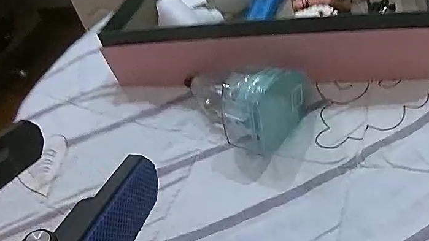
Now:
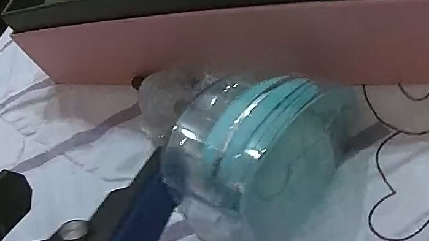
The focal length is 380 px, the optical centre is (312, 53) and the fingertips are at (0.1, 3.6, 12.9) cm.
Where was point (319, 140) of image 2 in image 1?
[291, 98]
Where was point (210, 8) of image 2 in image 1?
[237, 36]
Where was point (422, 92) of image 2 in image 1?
[347, 85]
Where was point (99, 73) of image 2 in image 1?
[160, 76]
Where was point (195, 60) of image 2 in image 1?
[224, 67]
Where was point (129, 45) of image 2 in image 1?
[184, 58]
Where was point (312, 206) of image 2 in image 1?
[286, 136]
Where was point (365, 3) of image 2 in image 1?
[317, 35]
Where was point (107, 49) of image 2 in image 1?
[170, 59]
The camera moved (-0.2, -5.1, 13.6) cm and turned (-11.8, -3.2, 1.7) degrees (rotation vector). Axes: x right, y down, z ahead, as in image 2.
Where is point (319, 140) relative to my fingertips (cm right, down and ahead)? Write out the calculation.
In image 1: (291, 98)
Lens distortion: small
Corrected for the turn = (291, 98) rotated by (11.8, 3.2, -1.7) degrees = (313, 20)
Disparity in y = 20 - 140 = -120 px
Pixels from centre = 20 - 53 = -33 px
Depth = (focal length × move down - pixels from centre × move ahead) / disparity = (380 × (-5.1) - (-33) × 13.6) / (-120) = (-1938 - (-448.8)) / (-120) = -1489.2 / (-120) = 12.4 cm
Right of the camera = (x - centre x) × depth / focal length = (319 - 312) × 12.4 / 380 = 0.2 cm
Down from the camera = (y - centre y) × depth / focal length = (140 - 53) × 12.4 / 380 = 2.8 cm
From the fingertips = (right, down, depth) - fingertips = (0.2, 2.8, 12.4) - (0.1, 3.6, 12.9) = (0.1, -0.8, -0.5) cm
Would closing now pinch that exact spot? yes
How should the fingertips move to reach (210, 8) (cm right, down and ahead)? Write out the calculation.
In image 1: (237, 36)
Lens distortion: small
Corrected for the turn = (237, 36) rotated by (11.8, 3.2, -1.7) degrees = (255, -42)
Disparity in y = -42 - 8 = -50 px
Pixels from centre = -42 - 53 = -95 px
Depth = (focal length × move down - pixels from centre × move ahead) / disparity = (380 × (-5.1) - (-95) × 13.6) / (-50) = (-1938 - (-1292)) / (-50) = -646 / (-50) = 12.9 cm
Right of the camera = (x - centre x) × depth / focal length = (210 - 312) × 12.9 / 380 = -3.5 cm
Down from the camera = (y - centre y) × depth / focal length = (8 - 53) × 12.9 / 380 = -1.5 cm
From the fingertips = (right, down, depth) - fingertips = (-3.5, -1.5, 12.9) - (0.1, 3.6, 12.9) = (-3.6, -5.1, 0.0) cm
Would closing now pinch that exact spot? no
